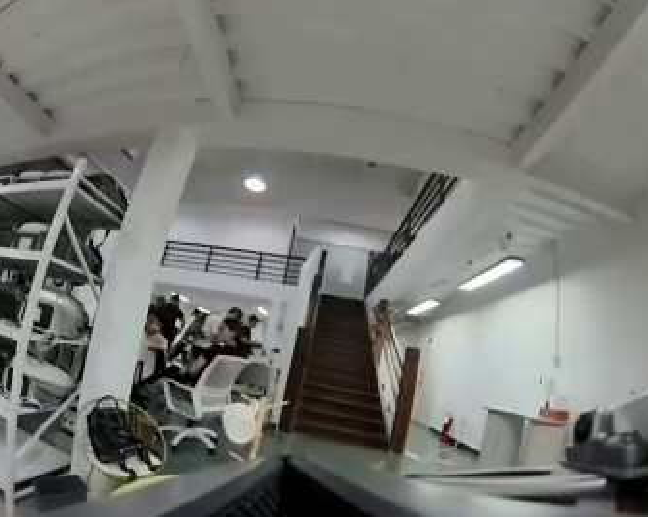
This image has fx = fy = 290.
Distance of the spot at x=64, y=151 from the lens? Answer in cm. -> 216.5 cm.
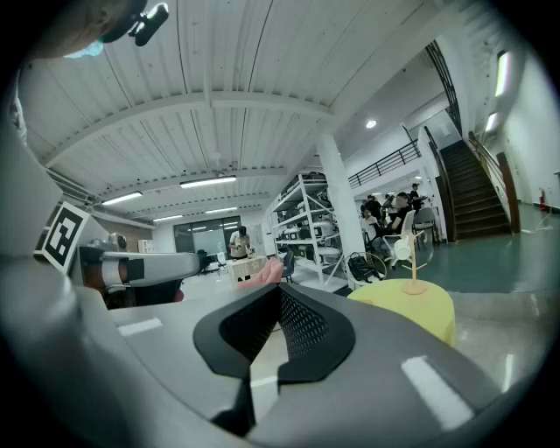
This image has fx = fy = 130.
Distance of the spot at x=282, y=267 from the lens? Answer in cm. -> 146.0 cm.
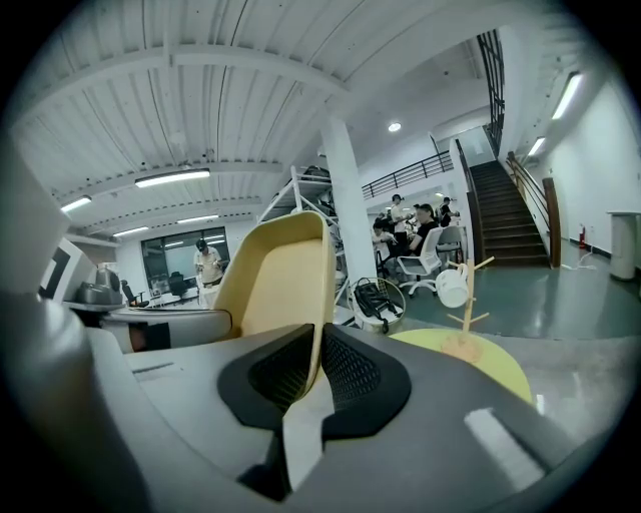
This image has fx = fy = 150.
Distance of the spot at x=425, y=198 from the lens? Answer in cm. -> 573.2 cm.
